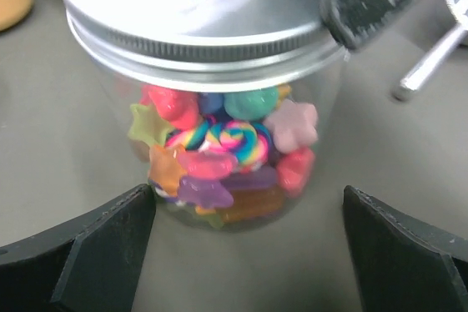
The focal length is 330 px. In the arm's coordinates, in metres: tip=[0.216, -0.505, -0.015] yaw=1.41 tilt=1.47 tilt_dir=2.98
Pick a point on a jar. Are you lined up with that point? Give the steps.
Jar: at (212, 47)
Spot straight below the gripper: (247, 194)
Error right in the image ~ -0.008 m
Error up in the image ~ -0.009 m, ignoring height (the point only appears above the landing spot because of the viewpoint)
Image right, in the arm's axes = (cos(yaw), sin(yaw)) = (cos(1.41), sin(1.41)) = (0.160, 0.987)
Image up, in the arm's axes = (-sin(yaw), cos(yaw)) = (-0.987, 0.160)
Move = error right * image right + error up * image up = -0.008 * (0.160, 0.987) + (-0.009) * (-0.987, 0.160) = (0.008, -0.009) m
Target = tip + move = (0.216, -0.505) + (0.008, -0.009) = (0.224, -0.514) m
Length of the move = sqrt(0.008**2 + (-0.009)**2) = 0.012 m
Lined up (within 0.02 m)? 0.012 < 0.02, so yes
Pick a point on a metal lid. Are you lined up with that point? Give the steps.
Metal lid: at (208, 22)
Spot straight below the gripper: (247, 194)
Error right in the image ~ -0.009 m
Error up in the image ~ -0.002 m
Image right, in the arm's axes = (cos(yaw), sin(yaw)) = (cos(1.41), sin(1.41)) = (0.160, 0.987)
Image up, in the arm's axes = (-sin(yaw), cos(yaw)) = (-0.987, 0.160)
Move = error right * image right + error up * image up = -0.009 * (0.160, 0.987) + (-0.002) * (-0.987, 0.160) = (0.001, -0.009) m
Target = tip + move = (0.216, -0.505) + (0.001, -0.009) = (0.217, -0.514) m
Length of the move = sqrt(0.001**2 + (-0.009)**2) = 0.009 m
Lined up (within 0.02 m)? 0.009 < 0.02, so yes
